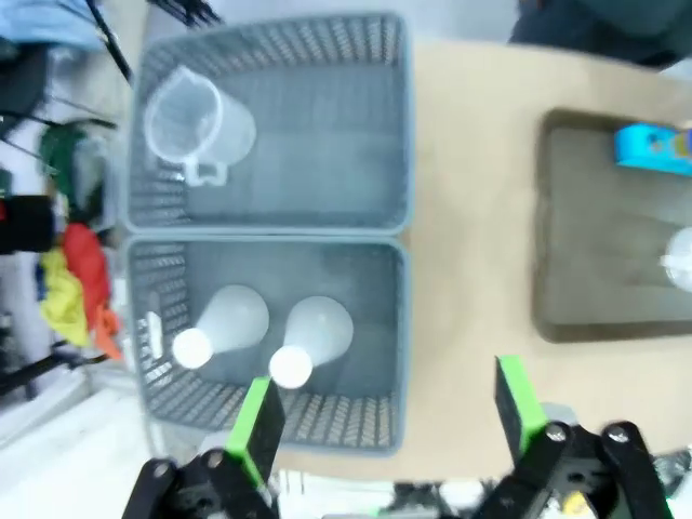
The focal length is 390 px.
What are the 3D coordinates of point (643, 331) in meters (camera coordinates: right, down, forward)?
(0.397, 0.088, 0.417)

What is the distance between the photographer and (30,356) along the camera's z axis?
1.670 metres

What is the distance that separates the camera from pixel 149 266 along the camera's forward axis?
1.408ft

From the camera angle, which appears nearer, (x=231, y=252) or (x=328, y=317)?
(x=328, y=317)

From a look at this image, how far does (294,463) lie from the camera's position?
1.744 feet

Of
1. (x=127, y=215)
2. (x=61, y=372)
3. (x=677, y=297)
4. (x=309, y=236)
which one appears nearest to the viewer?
(x=309, y=236)

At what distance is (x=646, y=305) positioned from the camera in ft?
1.403

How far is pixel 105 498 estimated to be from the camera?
117.9 cm

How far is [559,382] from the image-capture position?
1.519 feet

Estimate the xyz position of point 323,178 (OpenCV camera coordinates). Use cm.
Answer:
(-3.0, -10.5, 46.9)

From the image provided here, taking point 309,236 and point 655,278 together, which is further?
point 655,278

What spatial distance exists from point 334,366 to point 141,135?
1.211 feet

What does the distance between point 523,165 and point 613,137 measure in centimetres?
14.0

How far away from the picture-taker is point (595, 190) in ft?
1.391

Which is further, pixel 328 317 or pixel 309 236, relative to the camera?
pixel 328 317

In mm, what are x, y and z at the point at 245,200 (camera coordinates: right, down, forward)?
(-130, -83, 484)

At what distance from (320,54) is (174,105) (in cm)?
18.2

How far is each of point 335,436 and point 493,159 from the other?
1.214 ft

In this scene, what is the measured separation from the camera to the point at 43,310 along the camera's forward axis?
1323 mm

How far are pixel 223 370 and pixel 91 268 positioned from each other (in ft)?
3.798

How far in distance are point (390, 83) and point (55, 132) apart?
159.6 cm

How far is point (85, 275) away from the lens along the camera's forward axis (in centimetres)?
130.1

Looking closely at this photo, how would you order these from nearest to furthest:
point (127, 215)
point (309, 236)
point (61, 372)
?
point (309, 236) → point (127, 215) → point (61, 372)
